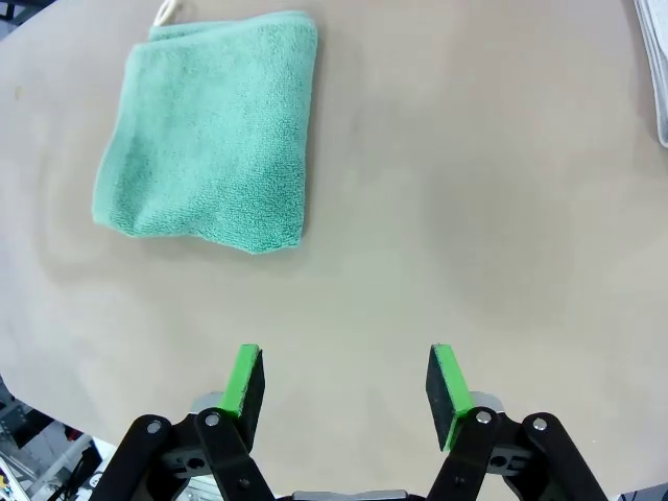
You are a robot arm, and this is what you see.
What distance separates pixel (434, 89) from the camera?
About 24 cm
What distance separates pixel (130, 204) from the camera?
About 26 cm
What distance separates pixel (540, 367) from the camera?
About 28 cm
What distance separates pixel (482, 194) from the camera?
About 26 cm
